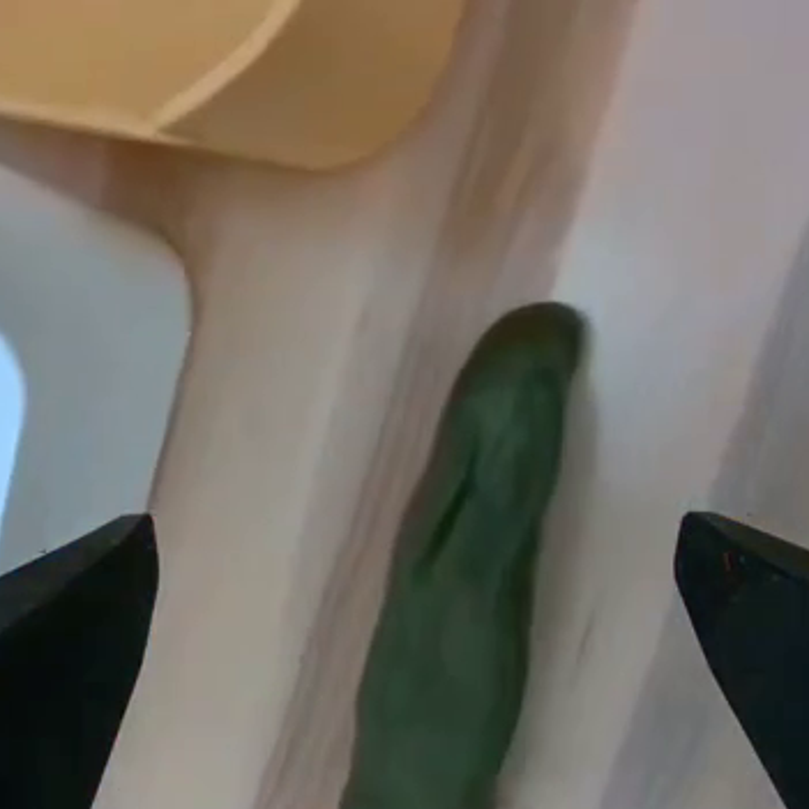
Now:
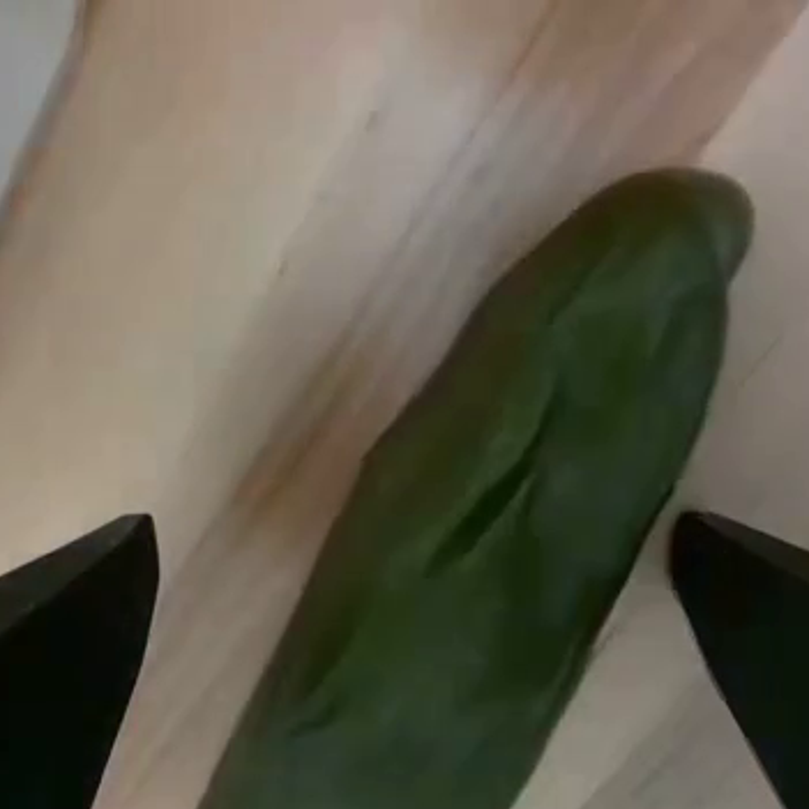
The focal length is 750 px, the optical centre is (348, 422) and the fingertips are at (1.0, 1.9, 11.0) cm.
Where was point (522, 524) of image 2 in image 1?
[468, 535]
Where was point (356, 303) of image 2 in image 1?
[375, 437]
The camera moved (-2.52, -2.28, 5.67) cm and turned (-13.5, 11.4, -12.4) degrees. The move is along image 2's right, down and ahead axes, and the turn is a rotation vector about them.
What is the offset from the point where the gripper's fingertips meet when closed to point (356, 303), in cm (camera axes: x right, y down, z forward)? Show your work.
Match in image 1: (375, 437)
Lens distortion: small
Corrected for the turn = (375, 437) rotated by (13.5, -11.4, 12.4) degrees = (240, 247)
Disparity in x = 240 - 356 = -116 px
Pixels from centre = 240 - 348 = -108 px
Depth = (focal length * move right - pixels from centre * move ahead) / disparity = (750 * (-2.52) - (-108) * 5.67) / (-116) = (-1890 - (-612.36)) / (-116) = -1277.64 / (-116) = 11.0 cm
Right of the camera = (x - centre x) * depth / focal length = (356 - 348) * 11.0 / 750 = 0.1 cm
Down from the camera = (y - centre y) * depth / focal length = (303 - 422) * 11.0 / 750 = -1.7 cm
Offset = (right, down, depth) - fingertips = (0.1, -1.7, 11.0) - (1.0, 1.9, 11.0) = (-0.9, -3.6, 0.0) cm
If I closed now, would that point be between the fingertips? no
